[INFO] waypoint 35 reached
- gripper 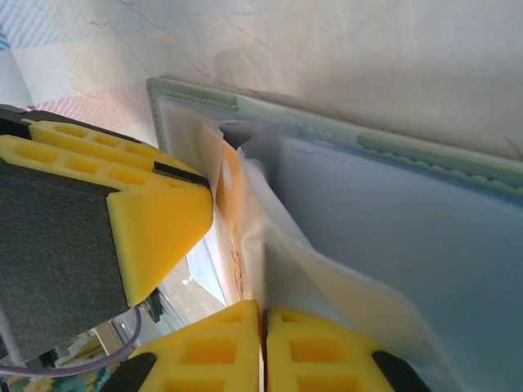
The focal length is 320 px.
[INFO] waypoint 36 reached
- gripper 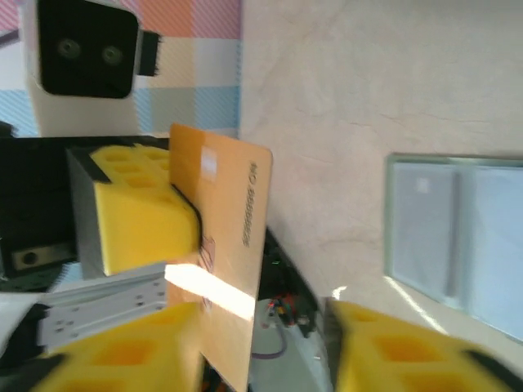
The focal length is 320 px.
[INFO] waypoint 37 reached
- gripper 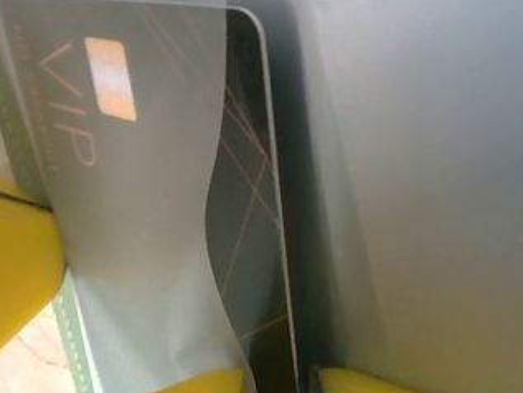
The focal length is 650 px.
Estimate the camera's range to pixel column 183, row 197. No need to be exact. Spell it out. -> Nine centimetres
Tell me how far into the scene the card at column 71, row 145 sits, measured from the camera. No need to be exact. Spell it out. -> Ten centimetres
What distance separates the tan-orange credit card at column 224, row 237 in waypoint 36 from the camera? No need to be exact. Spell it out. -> Ten centimetres
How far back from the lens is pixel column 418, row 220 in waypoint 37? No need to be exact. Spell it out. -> Seven centimetres
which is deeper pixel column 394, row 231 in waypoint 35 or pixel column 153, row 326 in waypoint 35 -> Pixel column 153, row 326 in waypoint 35
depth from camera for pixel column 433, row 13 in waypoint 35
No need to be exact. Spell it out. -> Five centimetres
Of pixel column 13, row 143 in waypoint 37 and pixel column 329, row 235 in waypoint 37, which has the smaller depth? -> Pixel column 329, row 235 in waypoint 37
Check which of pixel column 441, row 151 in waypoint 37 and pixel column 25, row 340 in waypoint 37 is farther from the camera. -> Pixel column 25, row 340 in waypoint 37
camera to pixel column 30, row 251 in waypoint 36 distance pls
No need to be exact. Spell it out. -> Fifteen centimetres
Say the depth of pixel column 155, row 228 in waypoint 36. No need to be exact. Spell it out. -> Eleven centimetres
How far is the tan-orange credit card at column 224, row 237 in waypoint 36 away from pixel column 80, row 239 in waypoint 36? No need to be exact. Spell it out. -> Eight centimetres
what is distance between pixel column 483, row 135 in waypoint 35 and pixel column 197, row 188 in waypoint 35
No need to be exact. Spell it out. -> Eight centimetres
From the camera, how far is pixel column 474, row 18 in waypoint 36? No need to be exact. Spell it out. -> Nineteen centimetres
